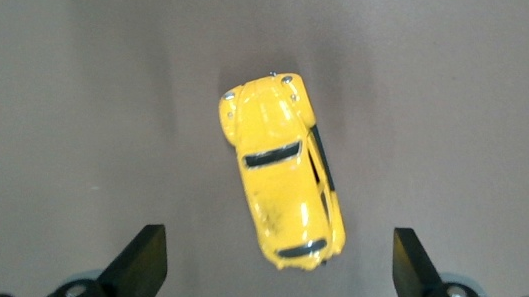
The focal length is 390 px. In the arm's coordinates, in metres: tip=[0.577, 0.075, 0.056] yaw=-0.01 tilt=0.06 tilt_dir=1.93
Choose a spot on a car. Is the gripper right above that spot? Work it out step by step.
Car: pixel (282, 170)
Where the gripper would land: (286, 215)
Error right in the image: about -0.001 m
Error up in the image: about 0.022 m
Image right, in the arm's axes = (cos(yaw), sin(yaw)) = (cos(-0.01), sin(-0.01)) = (1.000, -0.010)
Image up, in the arm's axes = (-sin(yaw), cos(yaw)) = (0.010, 1.000)
Move = error right * image right + error up * image up = -0.001 * (1.000, -0.010) + 0.022 * (0.010, 1.000) = (-0.001, 0.022) m
Goal = tip + move = (0.577, 0.075) + (-0.001, 0.022) = (0.576, 0.097) m
Length of the move = sqrt((-0.001)^2 + 0.022^2) = 0.022 m
Lined up (within 0.02 m)? 0.022 >= 0.02, so no
